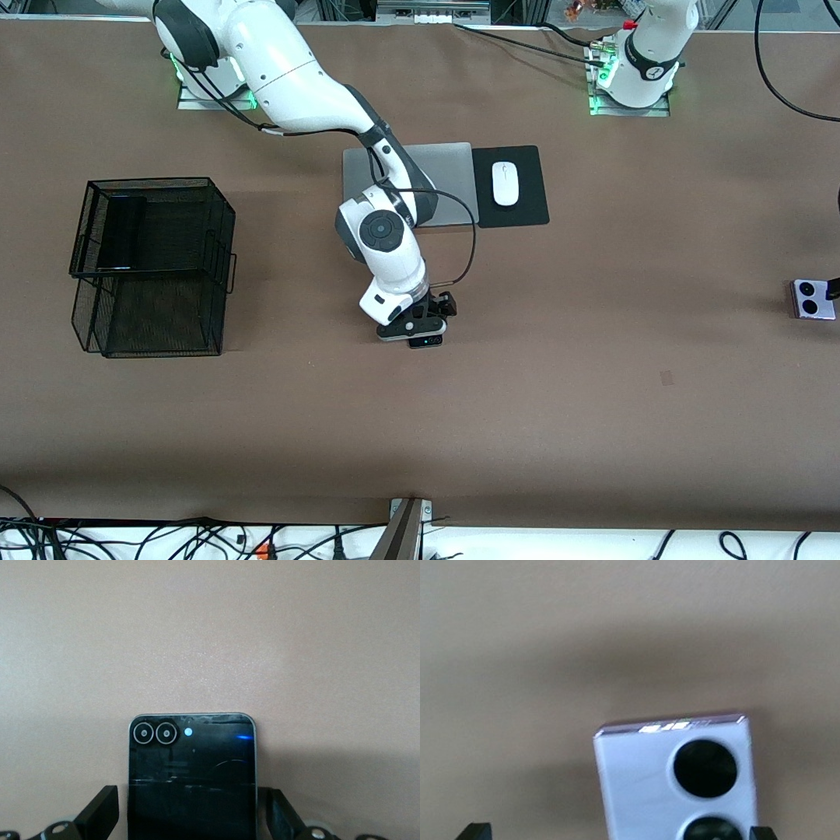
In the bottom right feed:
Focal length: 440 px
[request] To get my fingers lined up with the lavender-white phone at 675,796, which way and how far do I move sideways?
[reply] It comes to 2.3 centimetres to the right.
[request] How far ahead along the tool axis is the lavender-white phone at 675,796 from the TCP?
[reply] 4.7 centimetres more.
